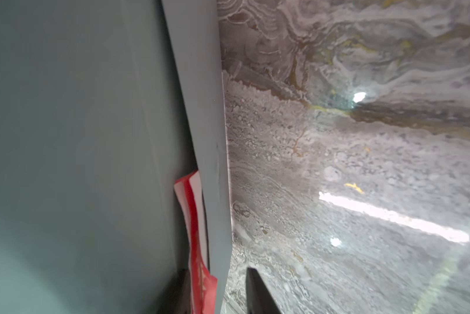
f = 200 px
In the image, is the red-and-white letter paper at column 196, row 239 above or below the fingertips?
above
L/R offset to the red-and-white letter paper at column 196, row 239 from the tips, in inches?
left: 0.4 in
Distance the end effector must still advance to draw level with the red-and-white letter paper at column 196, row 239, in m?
~0.009 m
